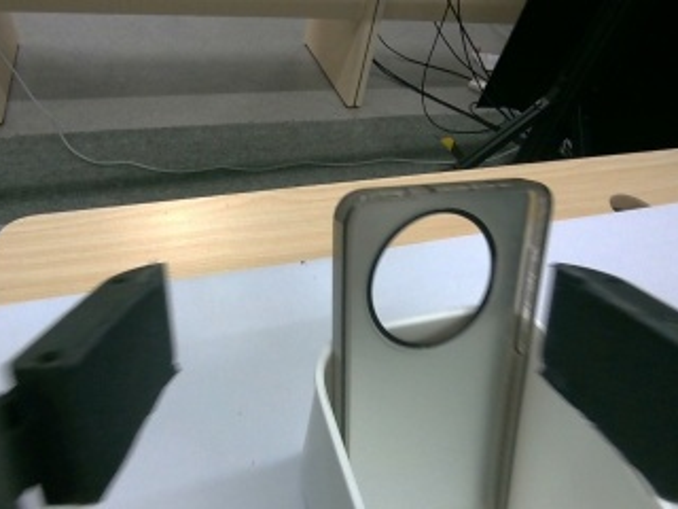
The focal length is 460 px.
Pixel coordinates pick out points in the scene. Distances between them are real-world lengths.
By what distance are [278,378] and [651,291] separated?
29.1 centimetres

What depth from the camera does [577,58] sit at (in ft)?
4.229

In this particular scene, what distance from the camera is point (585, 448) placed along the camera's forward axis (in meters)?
0.166

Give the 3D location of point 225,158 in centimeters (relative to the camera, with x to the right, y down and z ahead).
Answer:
(-35.9, -30.5, 144.1)

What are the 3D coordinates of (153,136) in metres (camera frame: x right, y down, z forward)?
(-0.597, -0.378, 1.454)

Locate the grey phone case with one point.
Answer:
(435, 350)

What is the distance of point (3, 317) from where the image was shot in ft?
0.832

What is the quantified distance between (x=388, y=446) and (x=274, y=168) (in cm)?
132.9

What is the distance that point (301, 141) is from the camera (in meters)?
1.561

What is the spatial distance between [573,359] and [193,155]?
145.9 cm

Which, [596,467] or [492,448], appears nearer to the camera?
[596,467]

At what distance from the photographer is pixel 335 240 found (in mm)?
146

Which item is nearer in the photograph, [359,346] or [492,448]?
[359,346]

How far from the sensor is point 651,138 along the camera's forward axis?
1.210 m

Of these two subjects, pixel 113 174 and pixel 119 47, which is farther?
pixel 119 47

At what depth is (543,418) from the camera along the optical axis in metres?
0.183

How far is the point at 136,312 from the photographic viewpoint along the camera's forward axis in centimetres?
7.5

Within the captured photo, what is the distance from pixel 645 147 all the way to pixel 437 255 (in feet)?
3.891
